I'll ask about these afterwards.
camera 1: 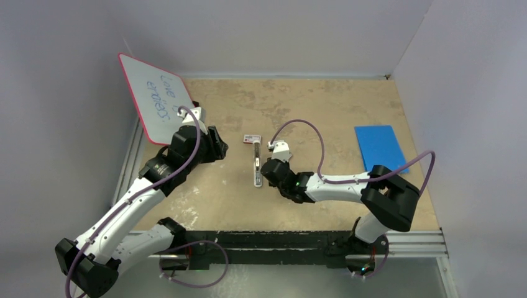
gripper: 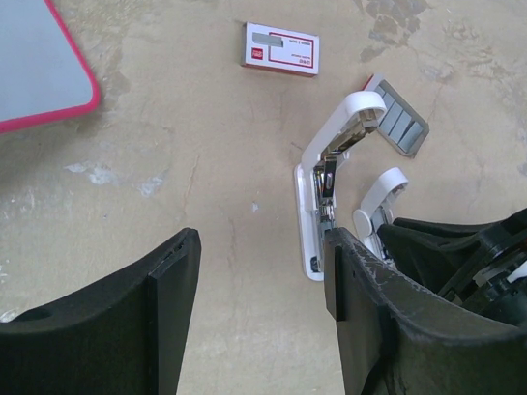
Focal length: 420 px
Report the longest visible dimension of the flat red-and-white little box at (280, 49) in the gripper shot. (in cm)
6.9
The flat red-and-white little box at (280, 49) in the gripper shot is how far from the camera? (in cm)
36.3
